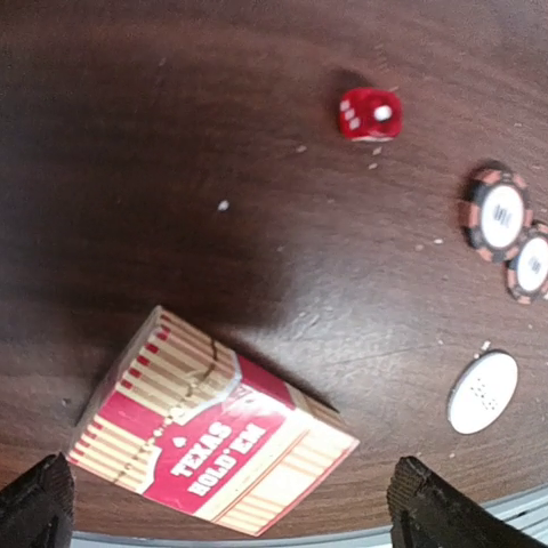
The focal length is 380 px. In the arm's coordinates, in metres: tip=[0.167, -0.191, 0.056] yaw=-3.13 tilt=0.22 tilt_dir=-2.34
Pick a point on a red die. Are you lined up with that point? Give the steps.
Red die: at (370, 117)
Spot straight below the gripper: (217, 419)
Gap right in the picture: about 0.048 m
Gap up in the picture: about 0.098 m
Picture right, in the arm's axes = (cos(yaw), sin(yaw)) = (cos(-3.13), sin(-3.13)) = (-1.000, -0.012)
Picture up, in the arm's axes = (-sin(yaw), cos(yaw)) = (0.012, -1.000)
Move = gap right * picture right + gap up * picture up = 0.048 * (-1.000, -0.012) + 0.098 * (0.012, -1.000) = (-0.047, -0.099) m
Target = tip + move = (0.167, -0.191) + (-0.047, -0.099) = (0.120, -0.290) m
Distance to move = sqrt((-0.047)^2 + (-0.099)^2) = 0.110 m
Lined up (within 0.02 m)? 0.110 >= 0.02, so no
